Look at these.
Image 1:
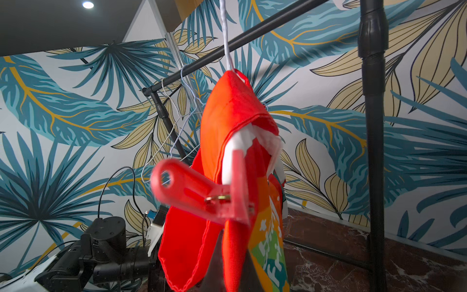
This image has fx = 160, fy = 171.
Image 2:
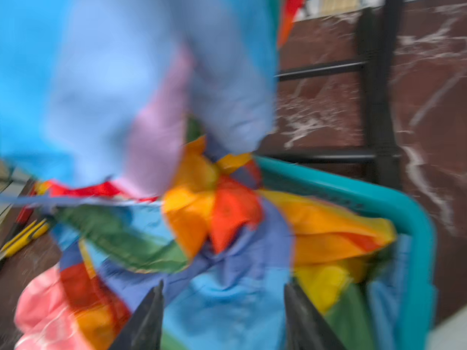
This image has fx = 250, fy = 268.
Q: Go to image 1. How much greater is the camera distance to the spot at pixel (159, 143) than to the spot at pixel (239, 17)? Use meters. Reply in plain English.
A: Approximately 0.23 m.
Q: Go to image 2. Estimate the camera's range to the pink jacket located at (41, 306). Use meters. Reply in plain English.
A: It's about 0.25 m away.
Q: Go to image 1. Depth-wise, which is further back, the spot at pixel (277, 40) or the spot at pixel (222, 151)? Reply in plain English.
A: Looks like the spot at pixel (277, 40).
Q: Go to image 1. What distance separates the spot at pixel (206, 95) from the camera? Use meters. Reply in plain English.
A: The camera is 0.91 m from the spot at pixel (206, 95).
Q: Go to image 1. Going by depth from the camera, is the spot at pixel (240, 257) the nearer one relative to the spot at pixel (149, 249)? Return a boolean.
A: true
